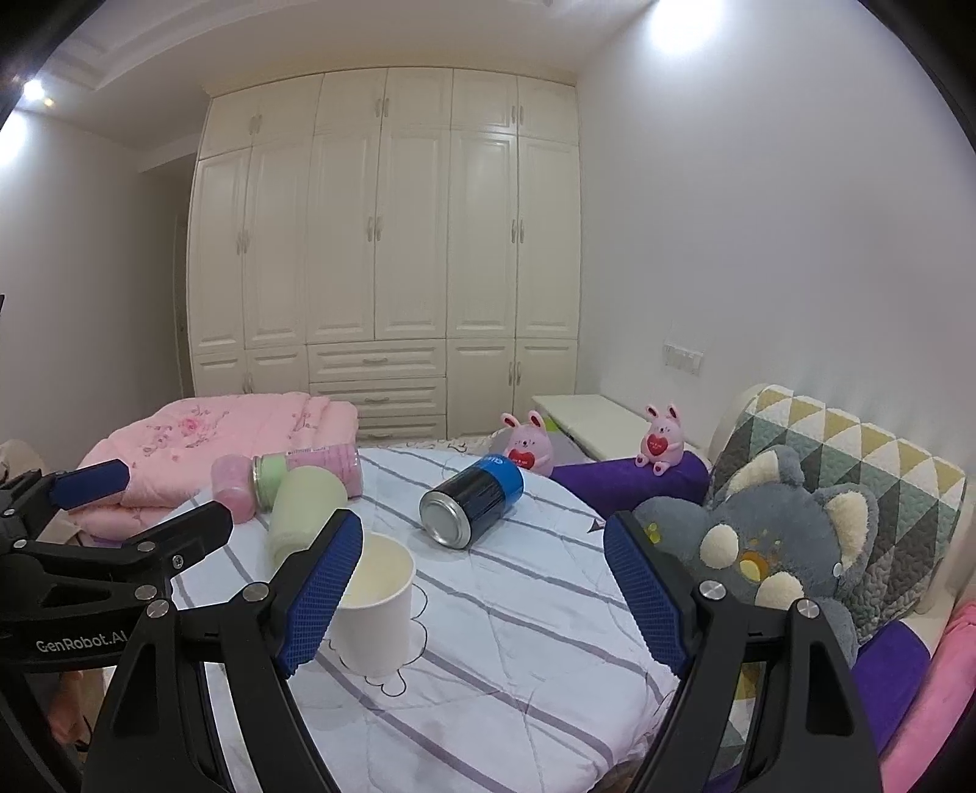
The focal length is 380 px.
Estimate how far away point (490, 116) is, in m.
1.664
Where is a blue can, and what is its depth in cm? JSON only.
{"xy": [462, 507], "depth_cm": 34.2}
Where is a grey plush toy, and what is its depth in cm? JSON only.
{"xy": [778, 543], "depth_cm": 48.5}
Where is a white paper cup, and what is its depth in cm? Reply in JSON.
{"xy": [371, 623], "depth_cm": 18.2}
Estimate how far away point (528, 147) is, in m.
1.766
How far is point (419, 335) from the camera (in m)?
2.002
